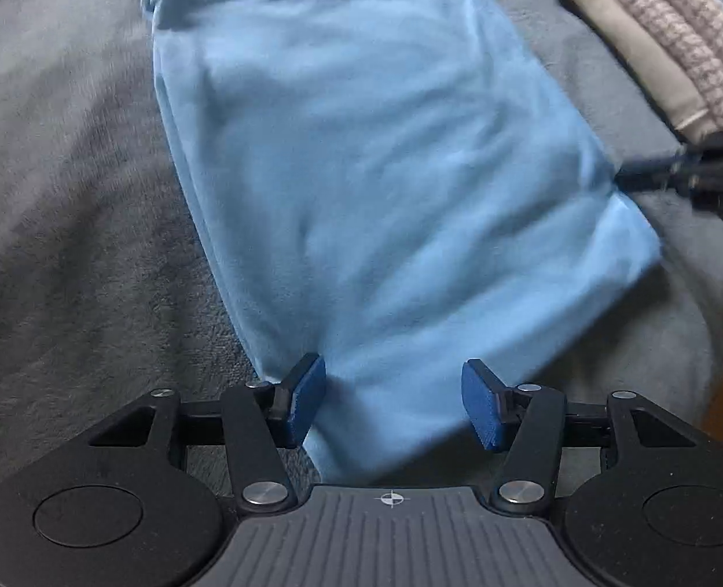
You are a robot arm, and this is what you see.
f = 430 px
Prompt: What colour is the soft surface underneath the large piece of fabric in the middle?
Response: Grey

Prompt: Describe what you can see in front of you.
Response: A piece of light blue fabric lies on a soft grey surface, with my black gripper open at the bottom of the view. Another dark gripper-like tool reaches in from the right and touches the edge of the fabric. Some beige, textured fabric is partly visible in the top right corner.

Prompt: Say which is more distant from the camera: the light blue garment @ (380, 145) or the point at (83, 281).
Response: The light blue garment @ (380, 145)

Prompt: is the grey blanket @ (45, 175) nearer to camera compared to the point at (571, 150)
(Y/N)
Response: Y

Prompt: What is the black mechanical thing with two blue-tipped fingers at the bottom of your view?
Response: It is a robotic gripper, with its two fingers held apart.

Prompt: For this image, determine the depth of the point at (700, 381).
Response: 0.233 m

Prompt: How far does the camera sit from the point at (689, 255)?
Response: 0.265 m

